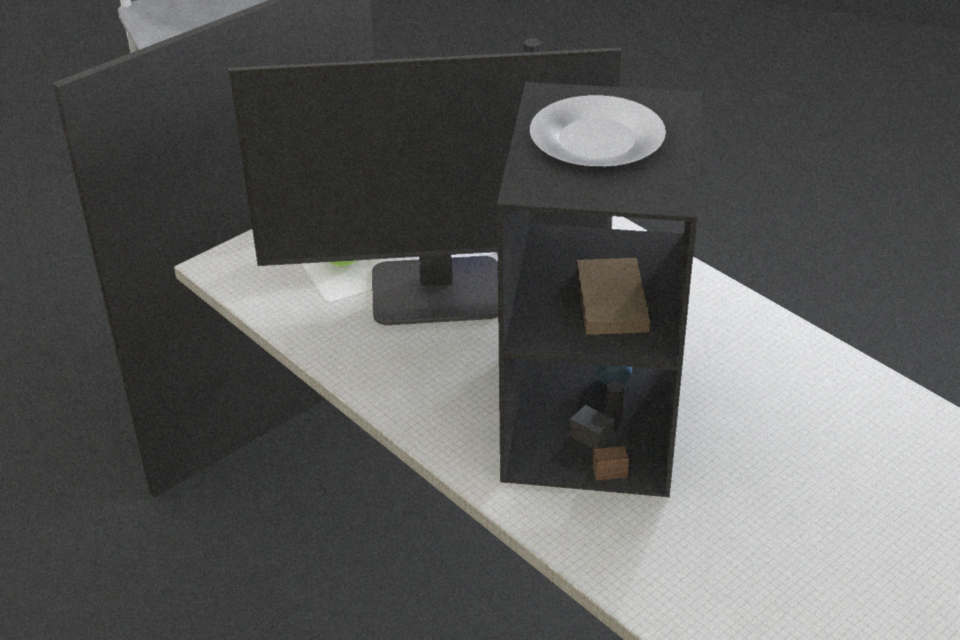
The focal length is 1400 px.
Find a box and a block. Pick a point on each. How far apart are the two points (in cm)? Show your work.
Box: pixel (612, 296), depth ~ 193.1 cm
Block: pixel (591, 427), depth ~ 205.6 cm
Difference across the image ~ 19.2 cm
Depth difference = 205.6 - 193.1 = 12.5 cm
Distance = sqrt(difference across the image**2 + depth difference**2) = sqrt(19.2**2 + 12.5**2) = 22.9 cm
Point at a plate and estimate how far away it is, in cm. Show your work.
Location: (597, 130)
Edge pixels: (530, 131), (664, 131)
Size in pixels = 664 - 530 = 134 px
Actual size ~ 17.5 cm
Depth = focal length * actual size / size in pixels = 1400 * 17.5 / 134 = 182.8 cm
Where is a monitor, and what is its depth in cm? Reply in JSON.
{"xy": [396, 168], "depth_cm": 221.7}
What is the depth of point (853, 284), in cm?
368.9
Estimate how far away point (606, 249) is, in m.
2.05
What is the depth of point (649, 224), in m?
3.92
